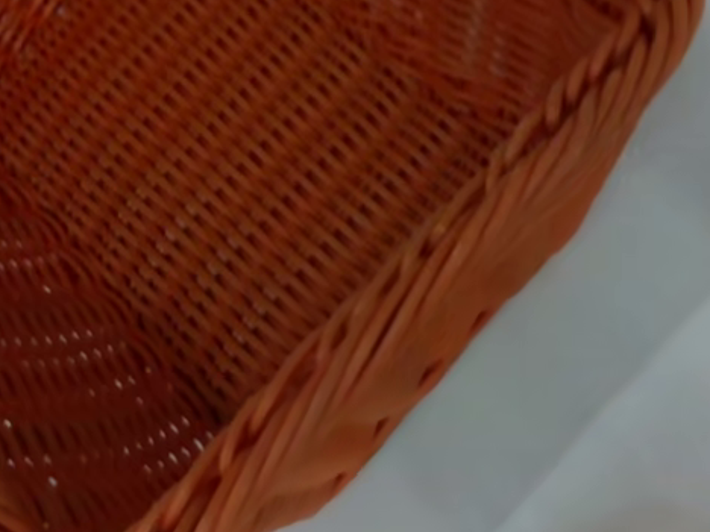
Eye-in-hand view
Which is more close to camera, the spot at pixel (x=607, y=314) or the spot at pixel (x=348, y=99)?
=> the spot at pixel (x=607, y=314)
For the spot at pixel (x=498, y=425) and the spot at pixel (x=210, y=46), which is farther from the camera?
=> the spot at pixel (x=210, y=46)
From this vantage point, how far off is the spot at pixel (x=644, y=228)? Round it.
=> 12 inches
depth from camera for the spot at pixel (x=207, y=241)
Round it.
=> 14 inches
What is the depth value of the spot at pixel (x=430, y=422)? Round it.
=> 13 inches
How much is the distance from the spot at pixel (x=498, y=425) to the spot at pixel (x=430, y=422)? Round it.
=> 1 inch
